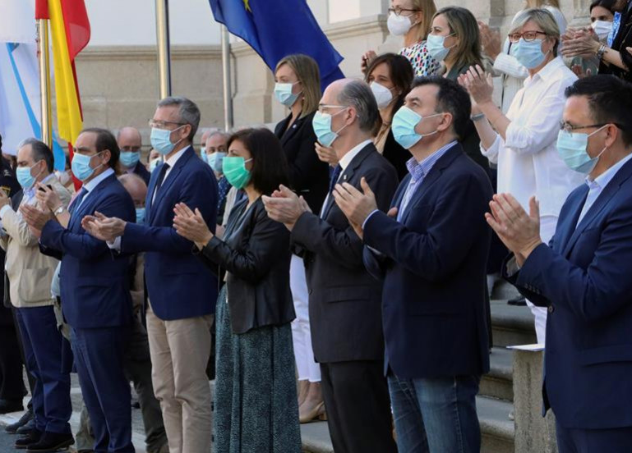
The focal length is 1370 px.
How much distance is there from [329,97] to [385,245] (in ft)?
3.87

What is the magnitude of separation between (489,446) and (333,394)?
1317mm

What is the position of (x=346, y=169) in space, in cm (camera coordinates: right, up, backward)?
(13, 25, -595)

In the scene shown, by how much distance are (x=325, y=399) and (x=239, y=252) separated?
39.2 inches

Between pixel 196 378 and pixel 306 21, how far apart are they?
2.67 metres

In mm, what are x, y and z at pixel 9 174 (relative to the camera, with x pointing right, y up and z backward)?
(-2364, 402, -10517)

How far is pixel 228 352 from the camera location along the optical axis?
6786 millimetres

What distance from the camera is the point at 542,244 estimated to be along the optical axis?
441 cm

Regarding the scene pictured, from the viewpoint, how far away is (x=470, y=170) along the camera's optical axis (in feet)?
17.4

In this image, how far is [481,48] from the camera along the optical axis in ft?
24.6

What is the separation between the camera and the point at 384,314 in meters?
5.34

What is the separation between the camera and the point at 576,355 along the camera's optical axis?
4.45 m

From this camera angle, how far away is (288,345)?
6.77 meters

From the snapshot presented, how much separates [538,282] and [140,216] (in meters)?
5.02

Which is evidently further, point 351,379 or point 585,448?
point 351,379

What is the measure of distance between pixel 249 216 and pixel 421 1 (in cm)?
218

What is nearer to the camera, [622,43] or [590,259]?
[590,259]

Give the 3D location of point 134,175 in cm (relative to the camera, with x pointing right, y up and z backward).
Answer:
(-124, 35, -930)

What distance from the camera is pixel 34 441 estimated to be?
9.27 metres

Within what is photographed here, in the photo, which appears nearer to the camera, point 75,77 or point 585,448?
point 585,448

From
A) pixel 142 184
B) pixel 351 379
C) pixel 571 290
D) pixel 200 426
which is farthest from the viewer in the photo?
pixel 142 184

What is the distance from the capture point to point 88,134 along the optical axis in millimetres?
8161

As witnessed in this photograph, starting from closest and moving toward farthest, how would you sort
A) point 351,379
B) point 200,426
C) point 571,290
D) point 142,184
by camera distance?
point 571,290, point 351,379, point 200,426, point 142,184
